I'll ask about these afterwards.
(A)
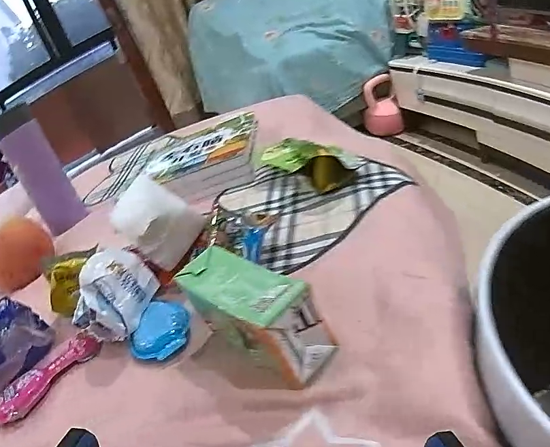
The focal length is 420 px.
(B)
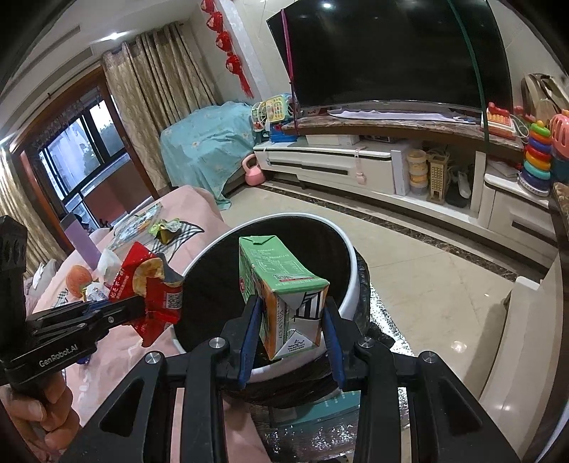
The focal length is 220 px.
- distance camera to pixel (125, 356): 20.2 cm.
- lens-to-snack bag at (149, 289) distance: 14.1 cm.
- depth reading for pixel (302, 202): 132.4 cm.
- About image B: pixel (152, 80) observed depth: 153.4 cm.
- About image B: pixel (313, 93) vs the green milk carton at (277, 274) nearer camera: The green milk carton at (277, 274).
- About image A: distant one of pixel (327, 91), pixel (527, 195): Pixel (327, 91).
